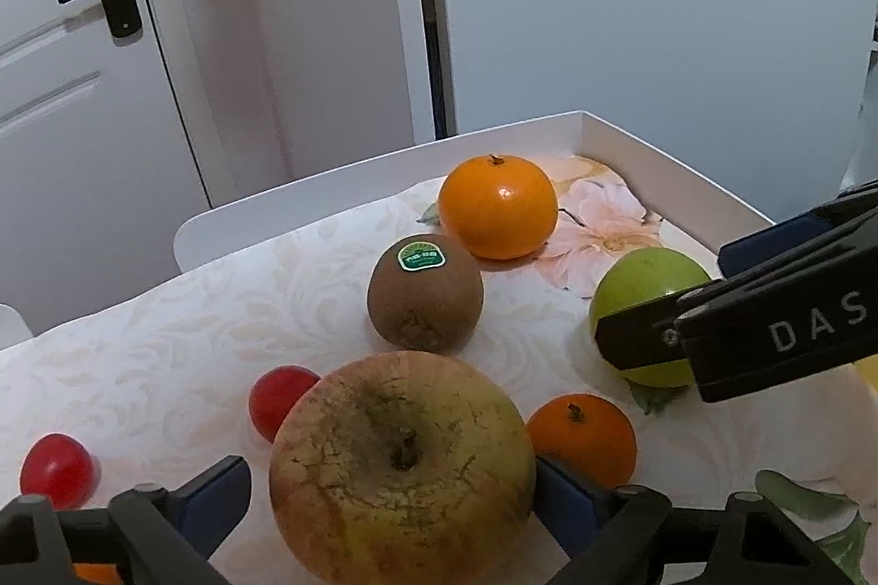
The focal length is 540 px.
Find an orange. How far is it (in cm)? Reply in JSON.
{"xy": [498, 207], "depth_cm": 24.6}
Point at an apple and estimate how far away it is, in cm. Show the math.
Position in the image: (402, 468)
Endpoints: (270, 496), (533, 456)
Apparent size = sqrt((533 - 270)^2 + (496 - 456)^2) = 266 px
Actual size ≈ 6.6 cm
Distance = focal length * actual size / apparent size = 540 * 6.6 / 266 = 13.4 cm
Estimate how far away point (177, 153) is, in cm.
104.3
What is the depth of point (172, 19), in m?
0.849
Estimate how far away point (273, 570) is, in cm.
16.5
